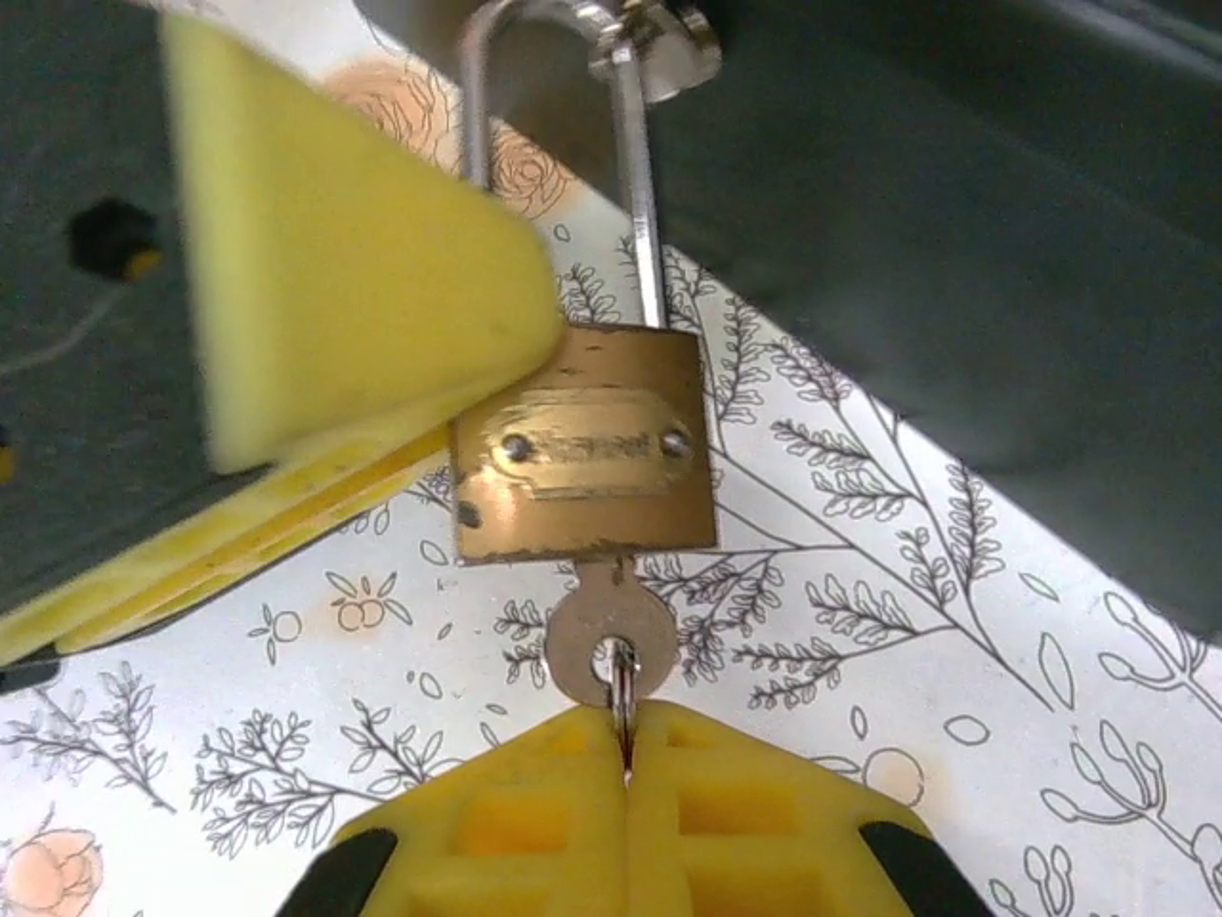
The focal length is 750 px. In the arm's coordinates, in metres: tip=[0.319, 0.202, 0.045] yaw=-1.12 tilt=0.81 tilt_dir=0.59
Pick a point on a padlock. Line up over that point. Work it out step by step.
Padlock: pixel (579, 463)
Spot straight below the gripper: (652, 741)
Gap right in the image ≈ -0.001 m
Gap up in the image ≈ 0.027 m
Image right, in the arm's axes = (cos(yaw), sin(yaw)) = (cos(-1.12), sin(-1.12)) = (0.436, -0.900)
Image up, in the arm's axes = (-sin(yaw), cos(yaw)) = (0.900, 0.436)
Move = gap right × image right + gap up × image up = -0.001 × (0.436, -0.900) + 0.027 × (0.900, 0.436) = (0.024, 0.013) m
New position = tip + move = (0.319, 0.202) + (0.024, 0.013) = (0.343, 0.215) m
Distance to move = √(0.024² + 0.013²) = 0.027 m
Already lined up (within 0.02 m)? 0.027 ≥ 0.02, so no
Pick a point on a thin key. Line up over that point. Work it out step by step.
Thin key: pixel (608, 606)
Spot straight below the gripper: (652, 741)
Gap right in the image ≈ -0.001 m
Gap up in the image ≈ 0.016 m
Image right, in the arm's axes = (cos(yaw), sin(yaw)) = (cos(-1.12), sin(-1.12)) = (0.436, -0.900)
Image up, in the arm's axes = (-sin(yaw), cos(yaw)) = (0.900, 0.436)
Move = gap right × image right + gap up × image up = -0.001 × (0.436, -0.900) + 0.016 × (0.900, 0.436) = (0.014, 0.008) m
New position = tip + move = (0.319, 0.202) + (0.014, 0.008) = (0.333, 0.210) m
Distance to move = √(0.014² + 0.008²) = 0.016 m
Already lined up (within 0.02 m)? 0.016 < 0.02, so yes
